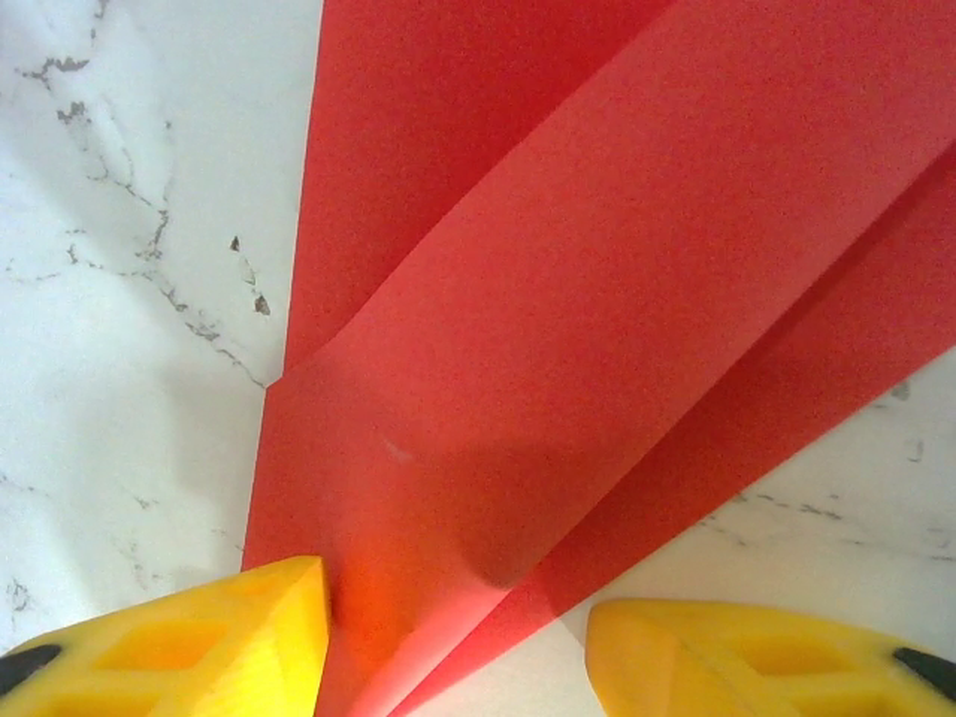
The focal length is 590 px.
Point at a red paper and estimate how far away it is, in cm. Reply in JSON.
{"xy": [578, 299], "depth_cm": 6.1}
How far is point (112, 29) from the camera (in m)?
0.073
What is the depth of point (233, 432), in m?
0.090
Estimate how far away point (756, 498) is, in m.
0.063
